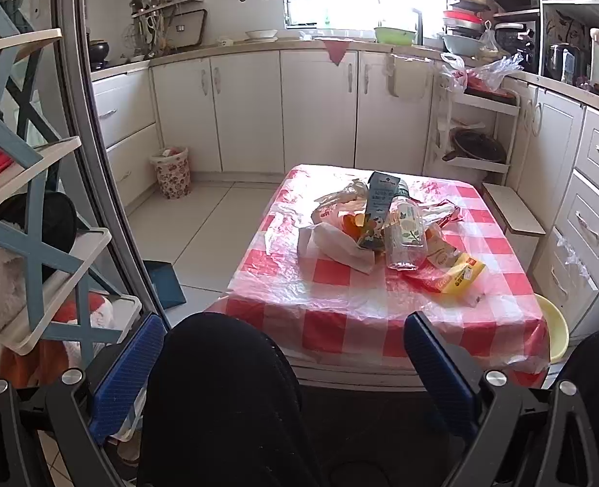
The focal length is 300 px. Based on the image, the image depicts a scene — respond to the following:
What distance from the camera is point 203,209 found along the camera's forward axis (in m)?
1.470

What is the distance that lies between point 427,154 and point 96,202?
1.425 metres

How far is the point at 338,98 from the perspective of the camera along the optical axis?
131.6 centimetres

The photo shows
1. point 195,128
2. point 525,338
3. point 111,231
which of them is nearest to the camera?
point 525,338

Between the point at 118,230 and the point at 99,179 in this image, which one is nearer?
the point at 99,179

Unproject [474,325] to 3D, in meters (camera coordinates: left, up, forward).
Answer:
(-0.244, -0.116, 0.354)

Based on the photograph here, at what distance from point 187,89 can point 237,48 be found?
1.184 feet

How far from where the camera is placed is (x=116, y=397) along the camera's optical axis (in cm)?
6.7

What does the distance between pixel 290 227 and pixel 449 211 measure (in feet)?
0.983

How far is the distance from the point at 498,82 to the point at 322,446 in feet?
4.820

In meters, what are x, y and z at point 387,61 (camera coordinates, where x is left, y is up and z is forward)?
(-0.417, 0.828, 1.149)

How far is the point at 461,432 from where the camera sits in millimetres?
64

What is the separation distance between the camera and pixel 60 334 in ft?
0.966

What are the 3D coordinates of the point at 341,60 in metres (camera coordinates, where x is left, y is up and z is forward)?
(-0.208, 0.848, 1.198)

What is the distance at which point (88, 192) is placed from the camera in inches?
19.22

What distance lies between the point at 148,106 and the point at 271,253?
143.3 cm

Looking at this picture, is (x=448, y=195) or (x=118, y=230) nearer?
(x=118, y=230)

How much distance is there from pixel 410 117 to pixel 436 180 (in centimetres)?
73.7

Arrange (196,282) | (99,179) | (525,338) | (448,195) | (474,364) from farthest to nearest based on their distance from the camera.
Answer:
(196,282), (448,195), (99,179), (525,338), (474,364)

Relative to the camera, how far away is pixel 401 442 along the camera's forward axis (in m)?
0.586

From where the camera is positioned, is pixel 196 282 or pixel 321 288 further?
pixel 196 282

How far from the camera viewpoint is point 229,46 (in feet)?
4.016

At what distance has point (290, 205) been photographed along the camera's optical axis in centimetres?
61.7
